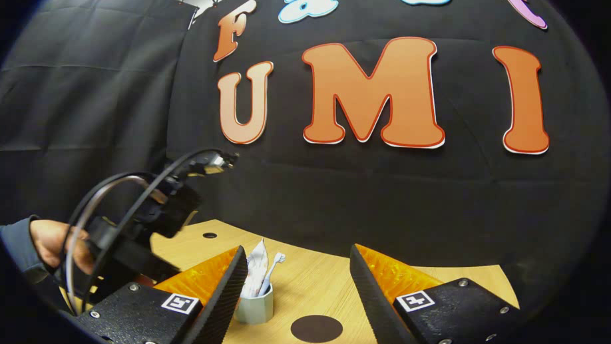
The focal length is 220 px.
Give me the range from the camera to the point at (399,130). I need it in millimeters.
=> around 419 millimeters
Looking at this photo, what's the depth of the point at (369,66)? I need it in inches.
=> around 16.7 inches
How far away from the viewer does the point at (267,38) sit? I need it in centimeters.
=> around 57.4 centimeters
